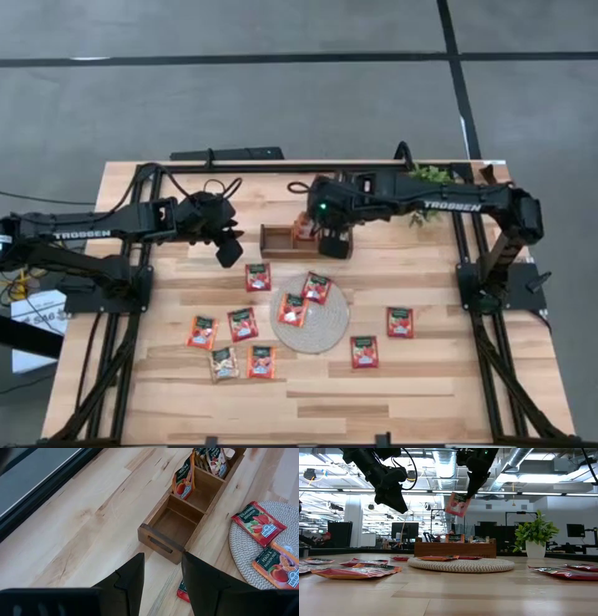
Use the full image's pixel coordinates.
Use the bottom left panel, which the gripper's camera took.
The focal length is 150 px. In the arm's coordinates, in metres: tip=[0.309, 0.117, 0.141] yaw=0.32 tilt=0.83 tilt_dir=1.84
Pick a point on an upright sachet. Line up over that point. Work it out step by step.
Upright sachet: pixel (183, 482)
Going straight down, the gripper lands at: (152, 588)
Gap right in the image ≈ 0.050 m
Gap up in the image ≈ 0.161 m
Image right, in the arm's axes = (cos(yaw), sin(yaw)) = (cos(0.32), sin(0.32)) = (0.949, 0.315)
Image up, in the arm's axes = (-sin(yaw), cos(yaw)) = (-0.315, 0.949)
Move = gap right × image right + gap up × image up = 0.050 × (0.949, 0.315) + 0.161 × (-0.315, 0.949) = (-0.003, 0.169) m
Target = tip + move = (0.309, 0.117) + (-0.003, 0.169) = (0.306, 0.286) m
Distance to move = √((-0.003)² + 0.169²) = 0.169 m
Already lined up (within 0.02 m)? 0.169 ≥ 0.02, so no
